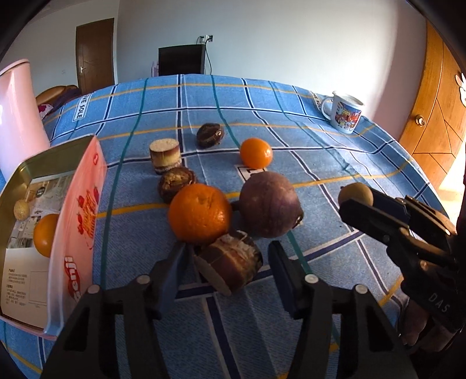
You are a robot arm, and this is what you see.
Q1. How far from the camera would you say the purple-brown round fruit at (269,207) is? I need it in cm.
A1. 11.2 cm

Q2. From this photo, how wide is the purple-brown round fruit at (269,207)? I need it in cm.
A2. 4.1 cm

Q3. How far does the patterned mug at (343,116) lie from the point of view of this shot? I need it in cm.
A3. 35.1 cm

